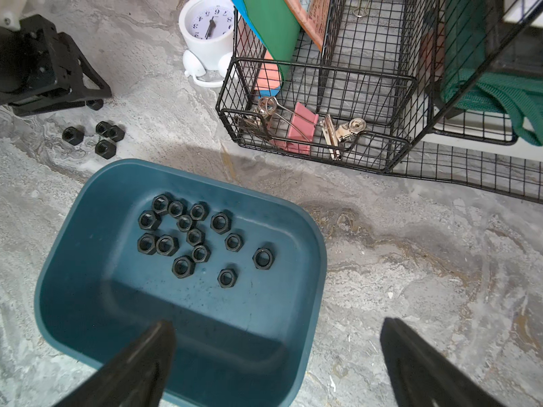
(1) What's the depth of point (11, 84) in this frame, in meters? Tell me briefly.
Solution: From where the picture was taken, point (11, 84) is about 0.224 m away.
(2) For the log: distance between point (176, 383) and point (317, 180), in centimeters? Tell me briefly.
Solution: The 3D distance between point (176, 383) and point (317, 180) comes to 22.6 cm.
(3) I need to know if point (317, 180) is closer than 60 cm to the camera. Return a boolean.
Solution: True
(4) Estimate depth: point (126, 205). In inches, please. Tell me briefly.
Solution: In camera coordinates, point (126, 205) has a depth of 10.8 in.
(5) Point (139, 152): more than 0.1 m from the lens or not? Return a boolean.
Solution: True
